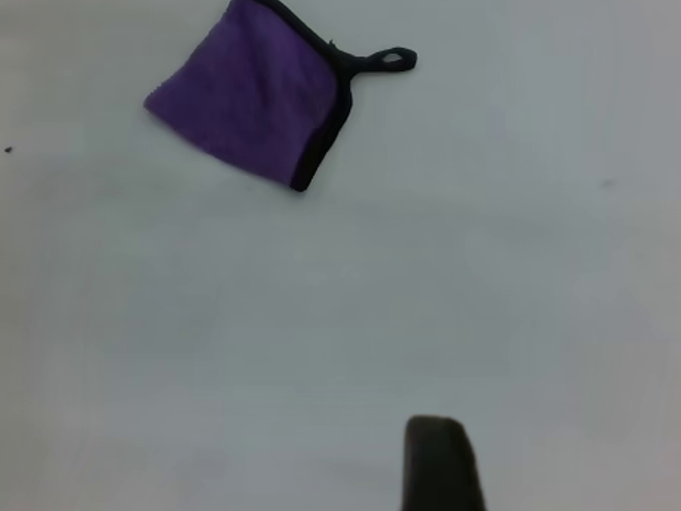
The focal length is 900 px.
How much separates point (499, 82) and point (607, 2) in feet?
0.357

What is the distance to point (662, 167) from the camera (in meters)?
0.576

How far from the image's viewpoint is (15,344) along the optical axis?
19.40 inches

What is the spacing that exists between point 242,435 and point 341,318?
8.7cm

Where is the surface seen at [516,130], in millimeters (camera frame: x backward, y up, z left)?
(-584, 80, -112)

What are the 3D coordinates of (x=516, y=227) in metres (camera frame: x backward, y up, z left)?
(-0.550, 0.017, -0.105)

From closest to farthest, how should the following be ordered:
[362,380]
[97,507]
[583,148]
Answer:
[97,507], [362,380], [583,148]

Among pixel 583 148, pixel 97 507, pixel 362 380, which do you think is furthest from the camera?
pixel 583 148

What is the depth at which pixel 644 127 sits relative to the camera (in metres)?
0.591

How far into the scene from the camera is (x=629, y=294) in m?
0.533

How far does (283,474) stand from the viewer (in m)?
0.469

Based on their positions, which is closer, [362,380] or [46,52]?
[362,380]

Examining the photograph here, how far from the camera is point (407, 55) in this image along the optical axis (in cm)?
60.7

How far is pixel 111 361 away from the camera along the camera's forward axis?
492mm

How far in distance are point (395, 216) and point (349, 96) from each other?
0.308 feet

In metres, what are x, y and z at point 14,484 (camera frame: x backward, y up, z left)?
(-0.457, -0.116, 0.165)

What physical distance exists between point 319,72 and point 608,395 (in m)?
0.268

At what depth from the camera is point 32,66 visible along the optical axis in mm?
586

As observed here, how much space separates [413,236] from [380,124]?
0.084 metres

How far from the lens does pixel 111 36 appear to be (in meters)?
0.602

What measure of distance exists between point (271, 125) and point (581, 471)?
0.272 meters

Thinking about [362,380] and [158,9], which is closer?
[362,380]
